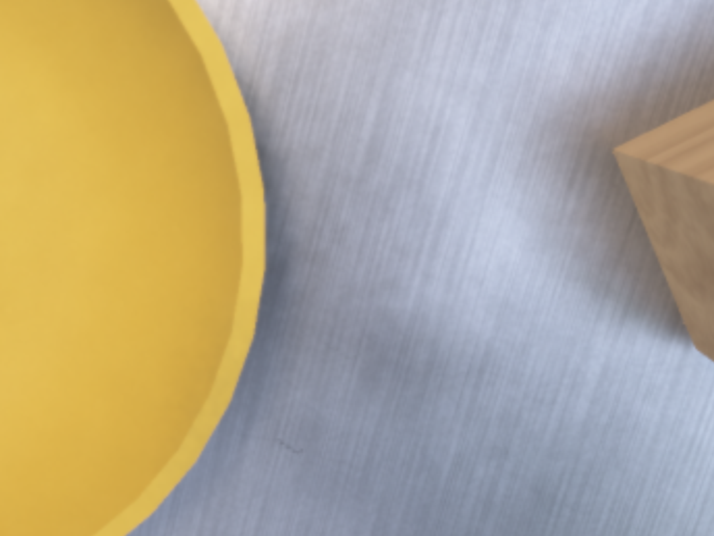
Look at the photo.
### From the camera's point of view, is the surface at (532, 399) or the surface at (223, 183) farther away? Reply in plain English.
I'd go with the surface at (532, 399).

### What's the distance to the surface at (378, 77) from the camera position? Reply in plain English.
The camera is 191 millimeters from the surface at (378, 77).

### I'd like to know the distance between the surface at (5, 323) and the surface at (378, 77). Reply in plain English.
About 69 millimeters apart.

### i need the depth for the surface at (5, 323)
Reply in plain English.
It's 188 millimeters away.

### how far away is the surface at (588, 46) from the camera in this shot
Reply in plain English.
It's 193 millimeters away.

